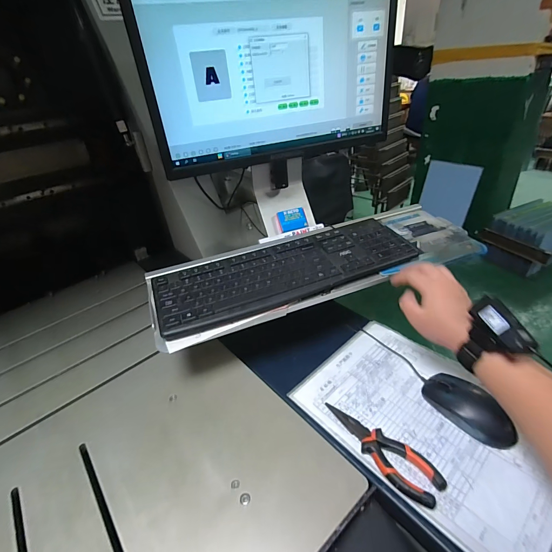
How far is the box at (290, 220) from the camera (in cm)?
65.7
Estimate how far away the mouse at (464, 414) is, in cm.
41.6
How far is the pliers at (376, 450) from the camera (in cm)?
39.2
